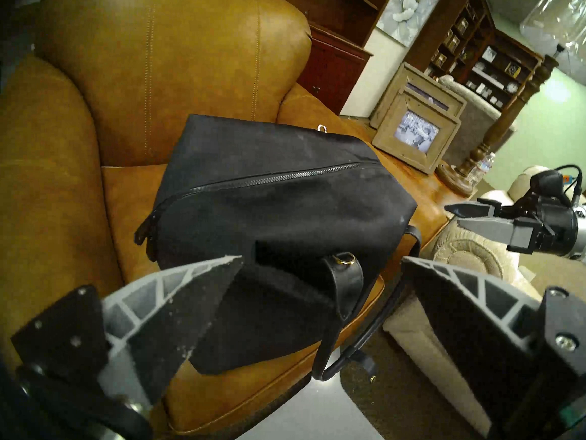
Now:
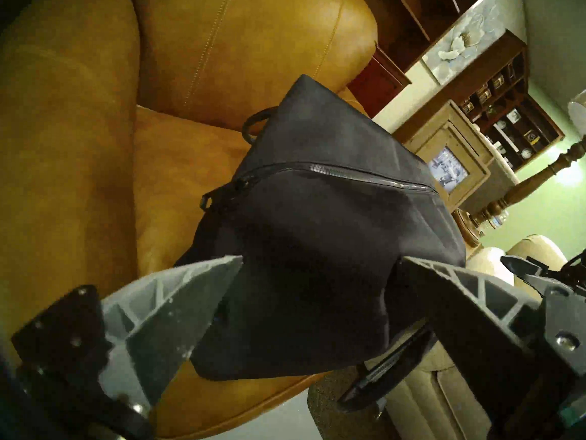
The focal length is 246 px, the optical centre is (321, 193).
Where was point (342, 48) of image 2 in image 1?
[274, 53]
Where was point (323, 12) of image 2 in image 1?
[242, 28]
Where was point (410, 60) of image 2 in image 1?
[365, 33]
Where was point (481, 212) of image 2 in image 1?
[465, 161]
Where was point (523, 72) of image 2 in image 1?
[484, 9]
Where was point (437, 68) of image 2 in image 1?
[396, 31]
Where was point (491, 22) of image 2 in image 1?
out of view
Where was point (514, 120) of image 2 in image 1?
[491, 58]
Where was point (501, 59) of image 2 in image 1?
[458, 3]
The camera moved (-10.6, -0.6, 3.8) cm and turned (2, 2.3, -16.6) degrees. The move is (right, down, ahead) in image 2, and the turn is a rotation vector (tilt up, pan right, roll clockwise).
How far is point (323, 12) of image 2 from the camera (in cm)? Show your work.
Same point in image 1: (242, 28)
Lens distortion: too large to triangulate
Depth ≈ 57.2 cm
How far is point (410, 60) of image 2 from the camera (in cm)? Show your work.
Same point in image 1: (365, 33)
Lens distortion: too large to triangulate
Depth ≈ 197.9 cm
